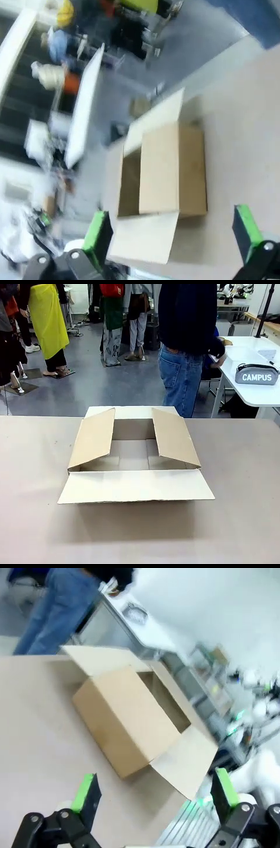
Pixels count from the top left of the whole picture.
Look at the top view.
The camera depth at pixel (x=4, y=223) is 150 inches.
The actual distance between the box at pixel (x=161, y=173) and pixel (x=264, y=142) is close to 11 inches.
Ranking pixel (x=264, y=142) and pixel (x=81, y=169) by depth, the farther comes out as pixel (x=81, y=169).
